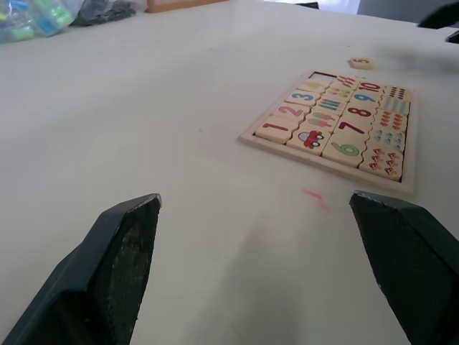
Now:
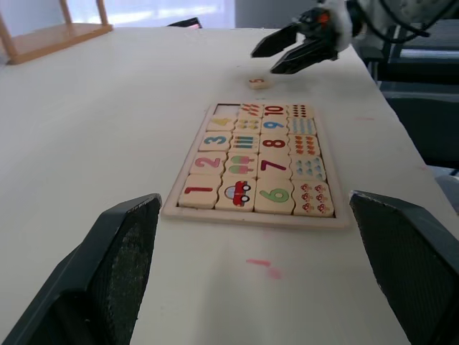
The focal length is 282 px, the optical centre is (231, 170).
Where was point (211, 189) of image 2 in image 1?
[287, 129]
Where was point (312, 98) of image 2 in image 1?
[417, 85]
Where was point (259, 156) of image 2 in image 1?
[340, 118]
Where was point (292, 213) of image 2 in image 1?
[357, 167]
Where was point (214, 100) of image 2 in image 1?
[312, 68]
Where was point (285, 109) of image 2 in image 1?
[382, 88]
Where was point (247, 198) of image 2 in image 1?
[317, 144]
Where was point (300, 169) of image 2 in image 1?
[378, 136]
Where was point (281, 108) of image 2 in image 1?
[378, 87]
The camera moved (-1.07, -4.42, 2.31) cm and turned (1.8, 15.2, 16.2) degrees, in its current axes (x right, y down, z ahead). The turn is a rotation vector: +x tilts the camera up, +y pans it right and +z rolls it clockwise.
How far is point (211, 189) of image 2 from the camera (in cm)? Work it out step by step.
In image 1: (287, 129)
Lens distortion: small
Without the rotation = (287, 129) rotated by (-1.8, -15.2, -16.2) degrees = (200, 135)
Shift in y = 135 - 189 = -54 px
Pixels from centre = 135 - 170 = -35 px
Depth = (focal length * move down - pixels from centre * move ahead) / shift = (282 * (-4.42) - (-35) * 2.31) / (-54) = (-1246.44 - (-80.85)) / (-54) = -1165.59 / (-54) = 21.6 cm
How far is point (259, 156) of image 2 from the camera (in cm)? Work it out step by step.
In image 1: (340, 118)
Lens distortion: small
Without the rotation = (340, 118) rotated by (-1.8, -15.2, -16.2) degrees = (245, 113)
Shift in y = 113 - 156 = -43 px
Pixels from centre = 113 - 170 = -57 px
Depth = (focal length * move down - pixels from centre * move ahead) / shift = (282 * (-4.42) - (-57) * 2.31) / (-43) = (-1246.44 - (-131.67)) / (-43) = -1114.77 / (-43) = 25.9 cm
